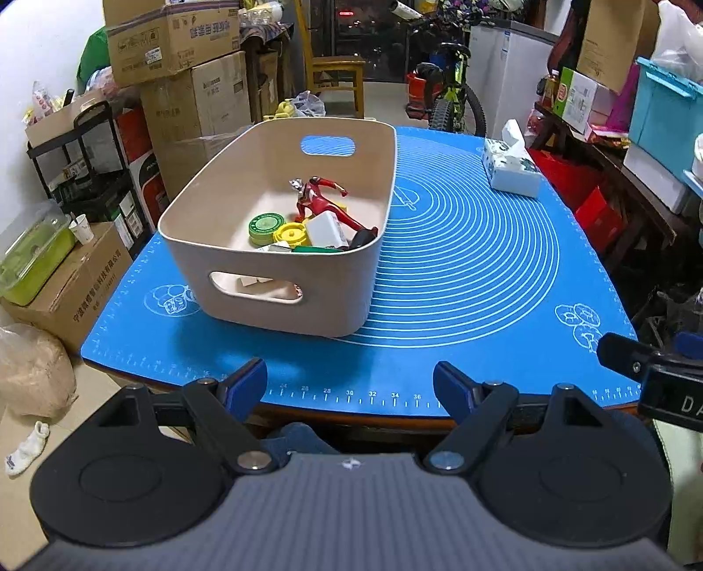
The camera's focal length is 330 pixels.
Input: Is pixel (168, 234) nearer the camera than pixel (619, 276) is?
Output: yep
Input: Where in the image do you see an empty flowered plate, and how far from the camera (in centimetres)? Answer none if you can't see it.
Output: none
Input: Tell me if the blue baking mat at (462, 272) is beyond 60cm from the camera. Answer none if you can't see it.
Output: nope
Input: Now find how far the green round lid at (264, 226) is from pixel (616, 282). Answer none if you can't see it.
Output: 99.1cm
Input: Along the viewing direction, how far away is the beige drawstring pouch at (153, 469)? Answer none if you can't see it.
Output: none
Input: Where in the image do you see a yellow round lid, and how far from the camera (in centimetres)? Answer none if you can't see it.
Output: (292, 233), 38.6cm
